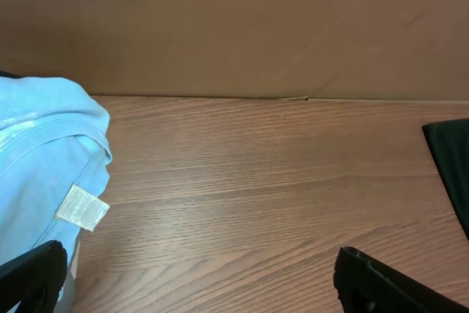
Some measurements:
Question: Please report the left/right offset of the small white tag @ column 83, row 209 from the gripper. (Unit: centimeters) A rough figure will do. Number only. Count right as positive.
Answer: -10

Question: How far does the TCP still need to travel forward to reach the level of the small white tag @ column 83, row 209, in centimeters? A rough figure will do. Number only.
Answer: 12

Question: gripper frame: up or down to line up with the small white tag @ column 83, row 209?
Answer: down

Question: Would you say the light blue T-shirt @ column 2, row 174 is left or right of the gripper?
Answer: left

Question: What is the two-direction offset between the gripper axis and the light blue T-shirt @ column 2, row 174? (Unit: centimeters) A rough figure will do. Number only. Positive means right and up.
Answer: -15, -3

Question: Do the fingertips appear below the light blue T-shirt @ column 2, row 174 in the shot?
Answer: yes

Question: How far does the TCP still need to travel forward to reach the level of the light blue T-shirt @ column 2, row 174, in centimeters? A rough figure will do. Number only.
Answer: 11

